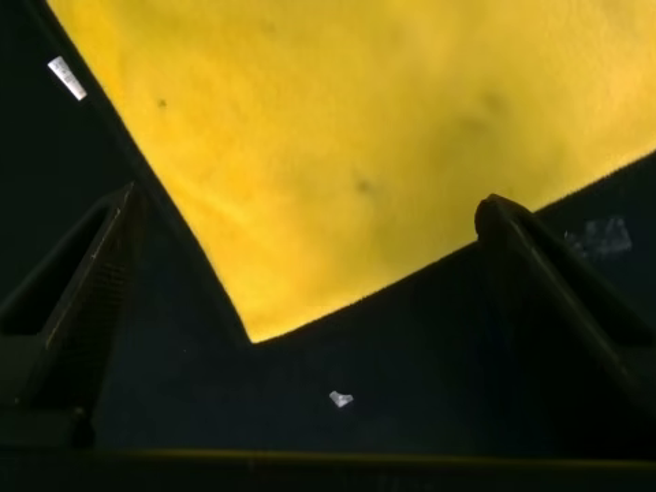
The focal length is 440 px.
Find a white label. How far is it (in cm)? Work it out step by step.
Position in the image: (56, 66)
Edges: (53, 59), (82, 97)
Size in the image = √((82 - 53)² + (97 - 59)²) = 48 px
Physical size ≈ 2.6 cm
Distance = focal length × physical size / size in the image = 440 × 2.6 / 48 = 23.8 cm
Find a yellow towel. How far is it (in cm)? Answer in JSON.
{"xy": [330, 116], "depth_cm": 25.2}
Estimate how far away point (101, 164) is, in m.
0.27
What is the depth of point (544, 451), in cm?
29.9
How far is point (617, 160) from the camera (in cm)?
24.8
